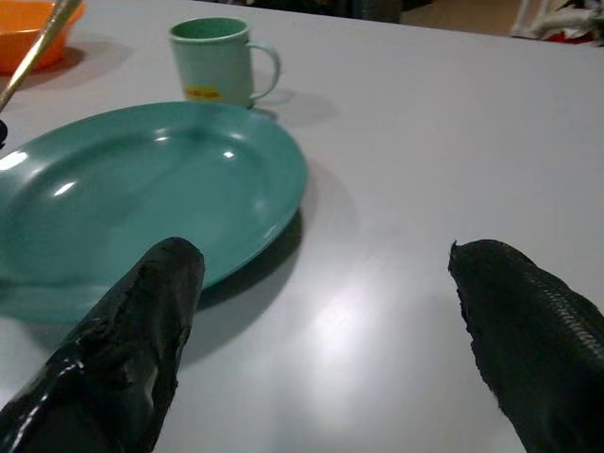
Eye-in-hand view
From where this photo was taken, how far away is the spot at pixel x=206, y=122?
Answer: 32.0 centimetres.
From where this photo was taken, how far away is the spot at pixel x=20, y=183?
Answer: 27.0 centimetres.
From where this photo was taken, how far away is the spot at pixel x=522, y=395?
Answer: 7.2 centimetres.
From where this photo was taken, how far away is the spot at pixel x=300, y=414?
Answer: 17.2 centimetres.
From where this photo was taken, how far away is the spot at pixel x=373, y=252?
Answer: 24.1 centimetres.
